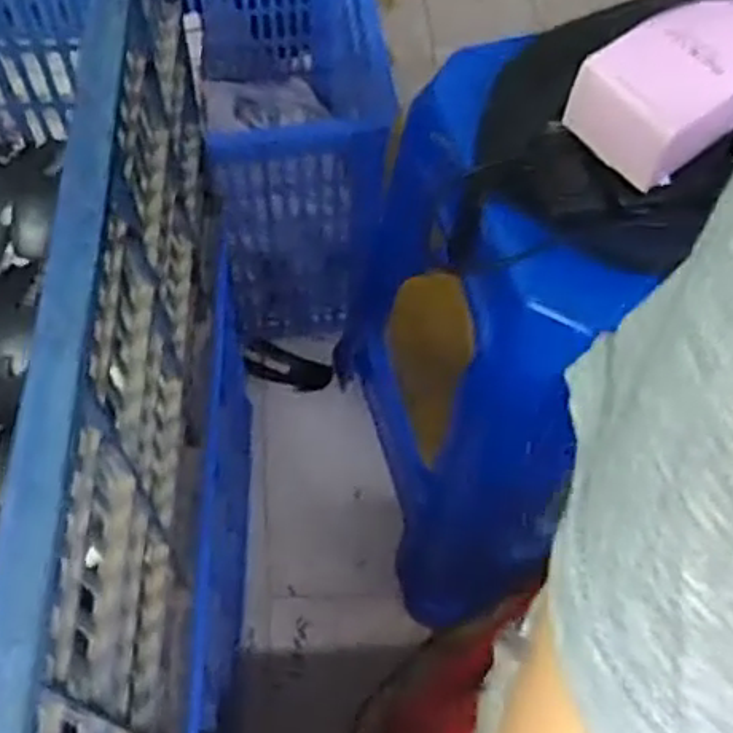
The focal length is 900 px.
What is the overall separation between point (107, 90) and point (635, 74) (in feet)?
1.264

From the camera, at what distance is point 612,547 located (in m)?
0.188

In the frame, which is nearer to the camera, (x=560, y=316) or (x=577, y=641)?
(x=577, y=641)

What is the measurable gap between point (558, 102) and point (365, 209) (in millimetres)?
430

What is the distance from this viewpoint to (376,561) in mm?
1209

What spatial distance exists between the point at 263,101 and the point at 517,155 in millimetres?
661

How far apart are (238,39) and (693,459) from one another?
4.368 feet

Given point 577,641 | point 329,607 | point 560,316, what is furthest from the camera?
point 329,607

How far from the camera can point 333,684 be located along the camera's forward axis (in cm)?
103.5

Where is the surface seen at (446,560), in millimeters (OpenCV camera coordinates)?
(87, 217, 1034)

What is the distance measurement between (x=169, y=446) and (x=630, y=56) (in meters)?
0.404

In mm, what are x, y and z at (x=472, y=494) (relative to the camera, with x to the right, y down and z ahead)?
(107, 132, 952)

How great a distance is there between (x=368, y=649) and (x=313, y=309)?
432 mm

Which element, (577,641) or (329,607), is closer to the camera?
(577,641)

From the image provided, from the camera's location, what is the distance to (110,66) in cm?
38.3

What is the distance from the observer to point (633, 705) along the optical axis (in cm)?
18.6

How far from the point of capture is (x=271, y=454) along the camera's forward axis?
48.00 inches

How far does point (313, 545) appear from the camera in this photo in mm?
1219

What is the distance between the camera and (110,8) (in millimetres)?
390

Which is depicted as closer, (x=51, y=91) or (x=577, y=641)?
(x=577, y=641)

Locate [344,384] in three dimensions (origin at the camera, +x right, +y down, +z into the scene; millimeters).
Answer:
(-31, 24, 1206)

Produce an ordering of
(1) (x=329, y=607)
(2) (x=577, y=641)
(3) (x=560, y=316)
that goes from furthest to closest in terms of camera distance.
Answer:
(1) (x=329, y=607)
(3) (x=560, y=316)
(2) (x=577, y=641)

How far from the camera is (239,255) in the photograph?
41.54 inches
